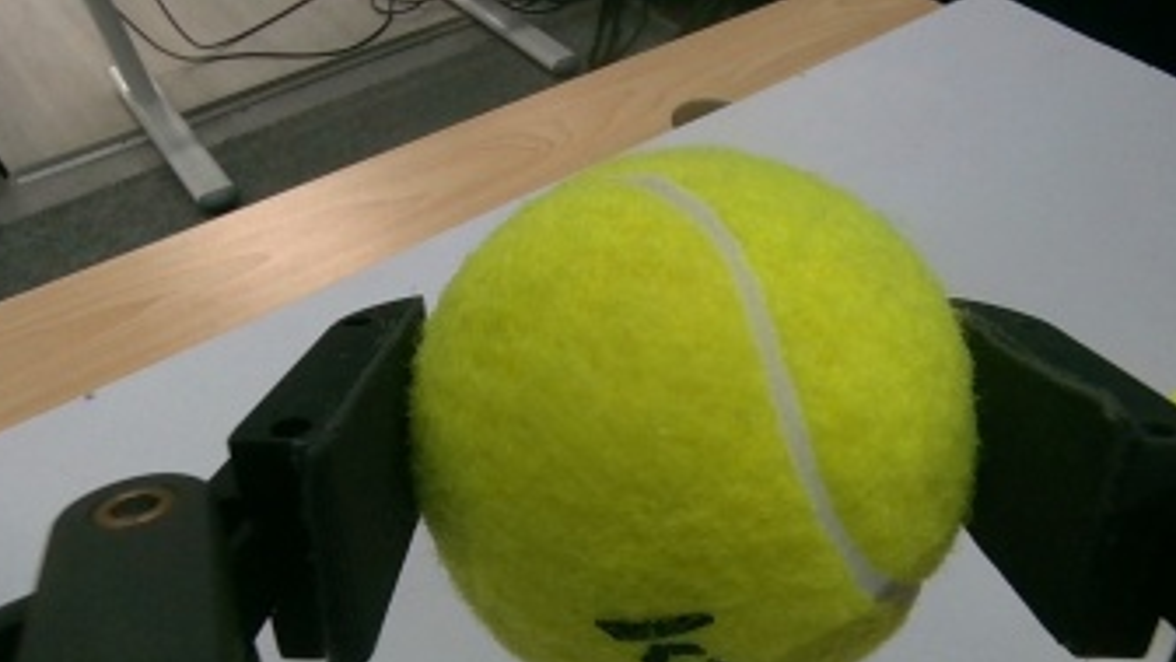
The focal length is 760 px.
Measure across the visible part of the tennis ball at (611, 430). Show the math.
Real span ≈ 5.5 cm
Edge pixels: (414, 430), (974, 430)
Apparent span = 974 - 414 = 560 px
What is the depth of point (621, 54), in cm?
175.8
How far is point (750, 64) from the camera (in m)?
0.50
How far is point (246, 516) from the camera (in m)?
0.07
